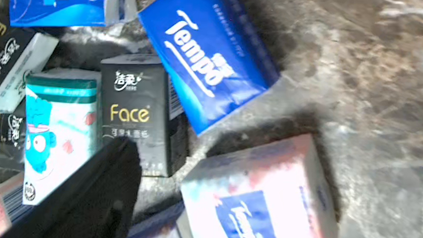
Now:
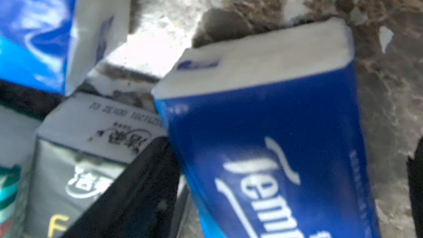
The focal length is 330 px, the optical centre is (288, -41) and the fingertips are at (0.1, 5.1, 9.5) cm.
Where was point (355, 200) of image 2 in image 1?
[223, 28]
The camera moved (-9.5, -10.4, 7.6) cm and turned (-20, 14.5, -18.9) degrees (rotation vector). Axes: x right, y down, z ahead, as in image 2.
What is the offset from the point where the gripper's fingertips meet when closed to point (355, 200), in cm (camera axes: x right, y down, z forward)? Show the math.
Same point in image 1: (223, 28)
Lens distortion: small
Without the rotation = (223, 28) rotated by (20, -14.5, 18.9) degrees = (129, -128)
Parallax in y = -128 − 200 = -328 px
Pixels from centre = -128 − (-41) = -87 px
Depth = (focal length × move down − pixels from centre × move ahead) / parallax = (330 × (-10.4) − (-87) × 7.6) / (-328) = (-3432 − (-661.2)) / (-328) = -2770.8 / (-328) = 8.4 cm
Right of the camera ≈ 1.7 cm
Down from the camera ≈ 5.8 cm
From the fingertips = (right, down, depth) − fingertips = (1.7, 5.8, 8.4) − (0.1, 5.1, 9.5) = (1.6, 0.7, -1.1) cm
Would the fingertips close on that exact spot? yes
